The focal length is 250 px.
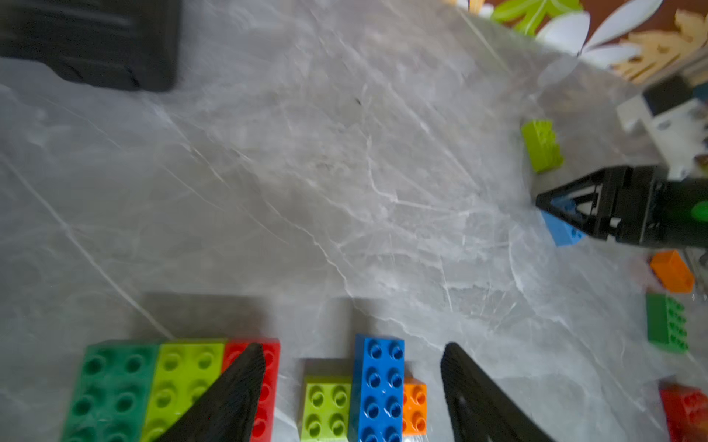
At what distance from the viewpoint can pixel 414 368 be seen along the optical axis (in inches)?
8.52

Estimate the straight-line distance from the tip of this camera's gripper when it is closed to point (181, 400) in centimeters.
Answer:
10.4

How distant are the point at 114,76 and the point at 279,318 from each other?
0.20 m

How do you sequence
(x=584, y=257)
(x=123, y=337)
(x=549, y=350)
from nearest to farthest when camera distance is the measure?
1. (x=123, y=337)
2. (x=549, y=350)
3. (x=584, y=257)

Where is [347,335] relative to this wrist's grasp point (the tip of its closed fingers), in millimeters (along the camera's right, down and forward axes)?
(-4, 40, 109)

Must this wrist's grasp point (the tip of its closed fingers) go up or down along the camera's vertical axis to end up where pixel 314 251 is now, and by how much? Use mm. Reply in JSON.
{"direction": "up", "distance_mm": 24}

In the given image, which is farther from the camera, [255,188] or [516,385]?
[516,385]

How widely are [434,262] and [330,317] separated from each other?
116 mm

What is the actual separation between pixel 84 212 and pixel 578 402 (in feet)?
1.56

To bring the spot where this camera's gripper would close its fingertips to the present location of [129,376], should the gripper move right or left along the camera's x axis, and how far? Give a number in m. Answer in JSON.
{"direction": "left", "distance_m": 0.113}

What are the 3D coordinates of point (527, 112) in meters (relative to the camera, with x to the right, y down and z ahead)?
(0.256, -0.145, 0.363)

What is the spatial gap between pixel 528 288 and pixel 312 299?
246mm

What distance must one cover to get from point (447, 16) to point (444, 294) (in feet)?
1.19

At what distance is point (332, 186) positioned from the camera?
0.761ft

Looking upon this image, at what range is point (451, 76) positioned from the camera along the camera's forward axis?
1.070ft

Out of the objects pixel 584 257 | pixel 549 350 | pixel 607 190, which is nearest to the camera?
pixel 607 190

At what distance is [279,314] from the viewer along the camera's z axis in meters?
0.19

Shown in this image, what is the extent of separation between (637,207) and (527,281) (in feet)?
0.37

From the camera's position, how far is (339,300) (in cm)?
20.9

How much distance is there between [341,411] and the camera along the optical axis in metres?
0.17

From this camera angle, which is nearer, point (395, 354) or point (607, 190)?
point (395, 354)

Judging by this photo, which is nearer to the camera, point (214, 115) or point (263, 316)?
point (263, 316)

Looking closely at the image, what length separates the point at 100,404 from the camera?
0.393ft

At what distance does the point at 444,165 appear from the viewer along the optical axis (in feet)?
0.93

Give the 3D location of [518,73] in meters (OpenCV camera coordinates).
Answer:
(0.255, -0.208, 0.380)

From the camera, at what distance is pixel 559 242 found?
0.31 metres

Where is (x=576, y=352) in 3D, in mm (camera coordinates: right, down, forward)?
(255, 143, 283)
